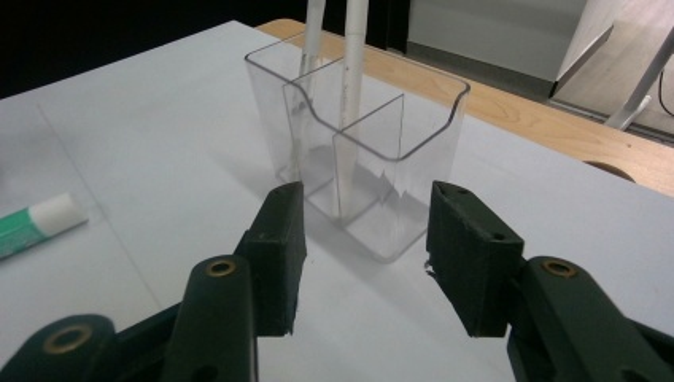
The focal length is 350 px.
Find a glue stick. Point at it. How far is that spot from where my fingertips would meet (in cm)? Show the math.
Where the fingertips would meet: pixel (363, 217), depth ≈ 11.2 cm
Glue stick: pixel (35, 223), depth ≈ 23.7 cm
Ahead = object depth − fingertip depth = 23.7 − 11.2 = 12.5 cm
Right of the fingertips ≈ -21.7 cm
Down from the fingertips ≈ 1.4 cm
Total distance = √(ahead² + right² + down²) = √(12.5² + (-21.7)² + 1.4²) = 25.1 cm
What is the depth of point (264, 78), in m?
0.206
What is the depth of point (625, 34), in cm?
187.0
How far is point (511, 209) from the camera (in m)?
0.244
